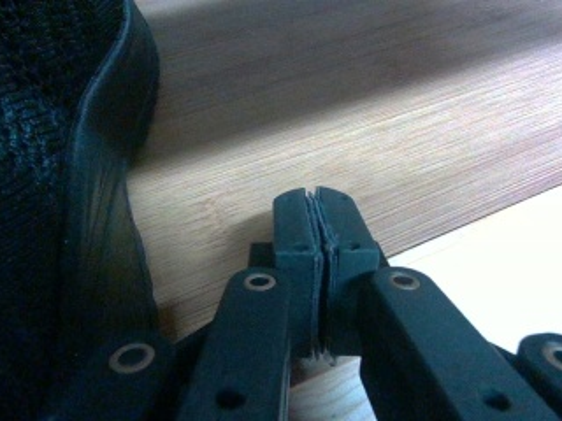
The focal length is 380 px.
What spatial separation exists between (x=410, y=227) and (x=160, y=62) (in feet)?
0.402

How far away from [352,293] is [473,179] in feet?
0.247

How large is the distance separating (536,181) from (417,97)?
2.03 inches

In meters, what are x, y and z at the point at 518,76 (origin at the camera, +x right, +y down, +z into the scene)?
(0.096, -0.054, 0.154)

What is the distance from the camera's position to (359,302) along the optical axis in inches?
3.00

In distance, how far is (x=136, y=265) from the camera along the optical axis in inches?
4.20

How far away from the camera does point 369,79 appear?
0.505 feet

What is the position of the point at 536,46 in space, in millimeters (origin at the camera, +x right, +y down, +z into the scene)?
(109, -70, 164)

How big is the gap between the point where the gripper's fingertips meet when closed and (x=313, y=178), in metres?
0.024

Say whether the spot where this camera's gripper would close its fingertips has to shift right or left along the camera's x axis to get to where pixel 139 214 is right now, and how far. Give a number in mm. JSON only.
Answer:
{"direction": "left", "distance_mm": 53}

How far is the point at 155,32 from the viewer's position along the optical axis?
6.83 inches

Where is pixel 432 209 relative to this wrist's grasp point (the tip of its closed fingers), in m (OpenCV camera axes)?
(0.041, -0.008, 0.008)

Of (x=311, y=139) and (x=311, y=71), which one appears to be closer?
(x=311, y=139)

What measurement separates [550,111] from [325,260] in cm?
12.3

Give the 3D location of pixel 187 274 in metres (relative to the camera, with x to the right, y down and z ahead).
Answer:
(-0.027, 0.019, 0.110)

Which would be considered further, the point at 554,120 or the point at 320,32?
the point at 320,32

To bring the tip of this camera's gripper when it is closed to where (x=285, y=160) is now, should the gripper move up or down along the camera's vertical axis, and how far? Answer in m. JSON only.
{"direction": "up", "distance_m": 0.025}

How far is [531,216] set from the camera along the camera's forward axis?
0.391ft

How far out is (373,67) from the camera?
158 millimetres

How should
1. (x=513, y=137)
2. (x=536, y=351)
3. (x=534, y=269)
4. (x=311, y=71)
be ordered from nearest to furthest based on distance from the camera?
1. (x=536, y=351)
2. (x=534, y=269)
3. (x=513, y=137)
4. (x=311, y=71)

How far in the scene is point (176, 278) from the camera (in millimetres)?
110

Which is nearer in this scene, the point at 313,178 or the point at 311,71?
the point at 313,178

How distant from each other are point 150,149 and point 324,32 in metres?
0.095

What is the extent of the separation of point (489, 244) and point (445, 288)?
2.1 cm

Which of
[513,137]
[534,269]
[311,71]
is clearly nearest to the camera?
[534,269]

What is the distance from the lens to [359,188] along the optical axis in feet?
0.413

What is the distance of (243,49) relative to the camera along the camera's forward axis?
16.5cm
